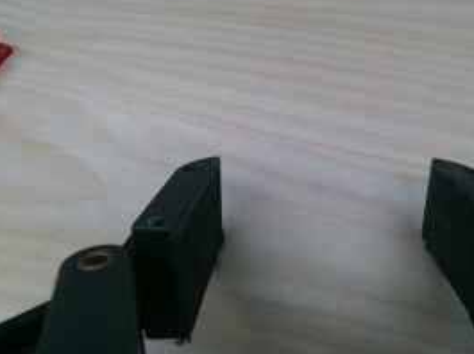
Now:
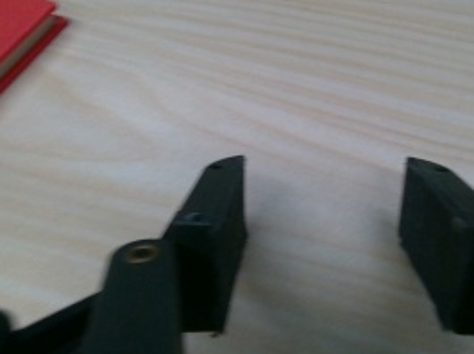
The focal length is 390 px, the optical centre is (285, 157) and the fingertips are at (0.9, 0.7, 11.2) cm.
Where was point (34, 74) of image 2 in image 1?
out of view
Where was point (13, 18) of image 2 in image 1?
out of view
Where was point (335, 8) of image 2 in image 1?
[298, 22]
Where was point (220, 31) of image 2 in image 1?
[175, 52]
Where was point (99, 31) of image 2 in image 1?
[44, 58]
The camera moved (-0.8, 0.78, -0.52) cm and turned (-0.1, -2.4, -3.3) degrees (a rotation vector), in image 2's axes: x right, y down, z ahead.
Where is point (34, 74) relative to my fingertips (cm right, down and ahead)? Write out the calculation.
Same point in image 1: out of view, so can't triangulate
Depth ≈ 14.1 cm
Right of the camera = (x − centre x) × depth ÷ focal length = (34 − 285) × 14.1 ÷ 390 = -9.1 cm
Down from the camera = (y − centre y) × depth ÷ focal length = (74 − 157) × 14.1 ÷ 390 = -3.0 cm
Offset = (right, down, depth) − fingertips = (-9.1, -3.0, 14.1) − (0.9, 0.7, 11.2) = (-10.0, -3.7, 2.9) cm
Would closing now pinch that exact spot? no
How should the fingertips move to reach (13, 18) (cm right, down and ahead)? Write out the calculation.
Same point in image 1: out of view, so can't triangulate
Depth ≈ 14.0 cm
Right of the camera = (x − centre x) × depth ÷ focal length = (13 − 285) × 14.0 ÷ 390 = -9.8 cm
Down from the camera = (y − centre y) × depth ÷ focal length = (18 − 157) × 14.0 ÷ 390 = -5.0 cm
Offset = (right, down, depth) − fingertips = (-9.8, -5.0, 14.0) − (0.9, 0.7, 11.2) = (-10.7, -5.7, 2.8) cm
Would closing now pinch that exact spot? no
